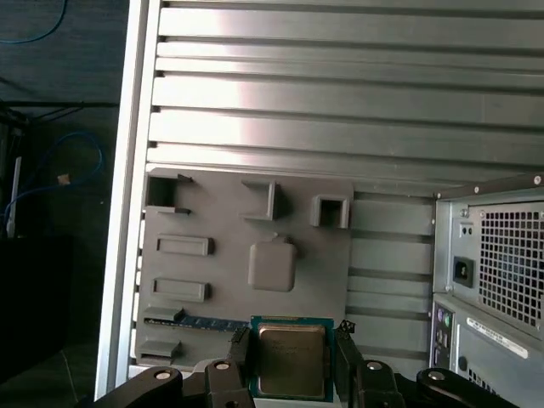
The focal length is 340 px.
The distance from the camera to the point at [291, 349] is 146 mm.
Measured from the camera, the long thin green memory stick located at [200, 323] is 339 mm away.
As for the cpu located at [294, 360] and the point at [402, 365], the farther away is the point at [402, 365].
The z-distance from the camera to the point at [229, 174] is 355 mm.
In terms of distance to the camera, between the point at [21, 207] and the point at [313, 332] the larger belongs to the point at [21, 207].
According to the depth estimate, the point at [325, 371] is 145 mm from the camera.
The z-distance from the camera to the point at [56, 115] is 1272 mm.
